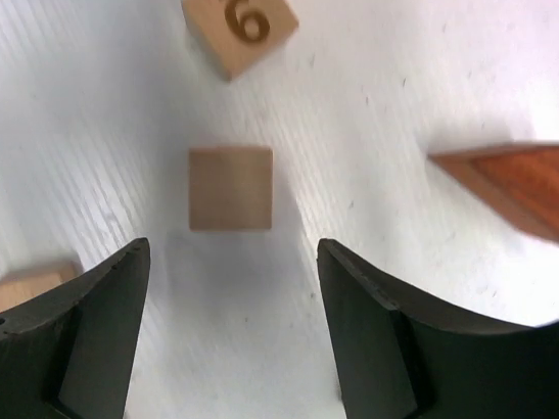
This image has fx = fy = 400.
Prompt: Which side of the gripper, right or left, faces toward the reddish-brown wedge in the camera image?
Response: right

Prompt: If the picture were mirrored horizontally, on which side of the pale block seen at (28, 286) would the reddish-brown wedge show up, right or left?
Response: left

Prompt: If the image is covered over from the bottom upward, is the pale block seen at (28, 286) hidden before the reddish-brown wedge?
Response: yes

